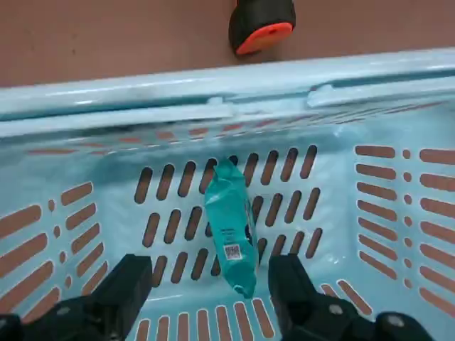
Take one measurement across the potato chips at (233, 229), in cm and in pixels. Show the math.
Actual span: about 12.9 cm
Opposite edges: (218, 165), (249, 298)
Apparent span = sqrt((249 - 218)^2 + (298 - 165)^2) = 137 px
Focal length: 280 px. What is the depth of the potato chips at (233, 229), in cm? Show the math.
Distance from the camera = focal length * actual span / apparent span = 280 * 12.9 / 137 = 26.4 cm
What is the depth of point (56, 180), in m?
0.192
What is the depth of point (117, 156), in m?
0.267
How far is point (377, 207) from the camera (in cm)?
26.2
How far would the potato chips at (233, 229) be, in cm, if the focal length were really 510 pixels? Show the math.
Distance from the camera = focal length * actual span / apparent span = 510 * 12.9 / 137 = 48.0 cm
